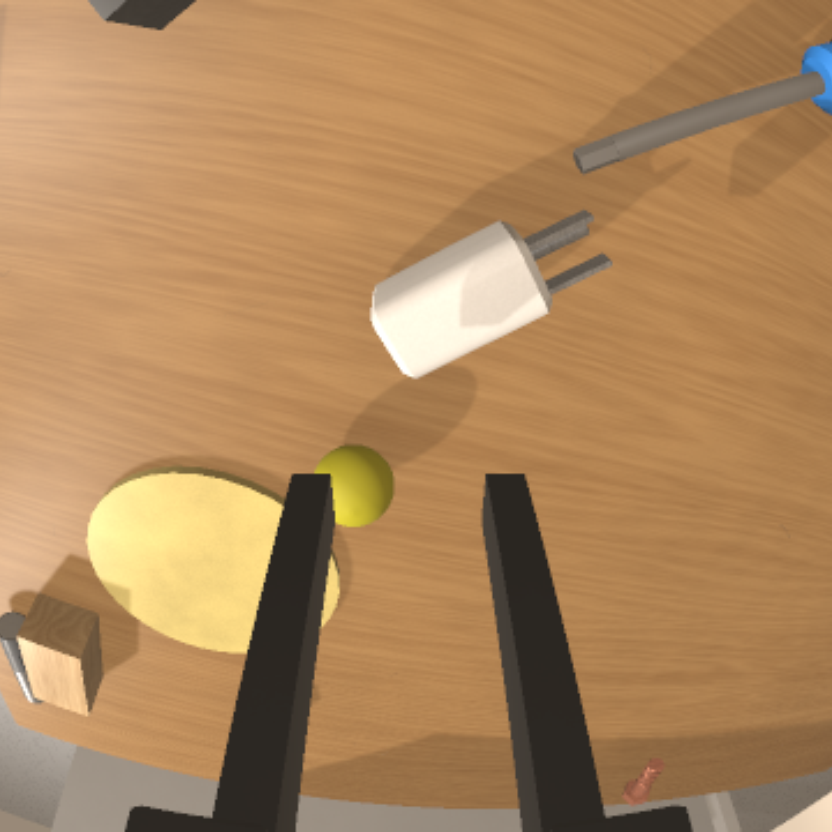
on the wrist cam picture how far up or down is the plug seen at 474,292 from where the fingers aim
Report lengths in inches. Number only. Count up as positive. +1.5
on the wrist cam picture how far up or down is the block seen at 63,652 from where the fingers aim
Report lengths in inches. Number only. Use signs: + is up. -4.5
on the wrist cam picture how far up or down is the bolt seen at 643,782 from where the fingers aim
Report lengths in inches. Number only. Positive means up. -12.2
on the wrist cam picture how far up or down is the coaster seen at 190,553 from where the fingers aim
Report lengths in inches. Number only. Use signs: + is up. -2.7
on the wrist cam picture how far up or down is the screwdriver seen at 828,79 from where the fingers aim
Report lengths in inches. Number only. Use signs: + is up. +4.0
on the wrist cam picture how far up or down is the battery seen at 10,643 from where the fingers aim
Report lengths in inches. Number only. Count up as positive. -5.1
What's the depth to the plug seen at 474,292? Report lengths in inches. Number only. 5.2
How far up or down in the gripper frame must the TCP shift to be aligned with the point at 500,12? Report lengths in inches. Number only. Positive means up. +4.1
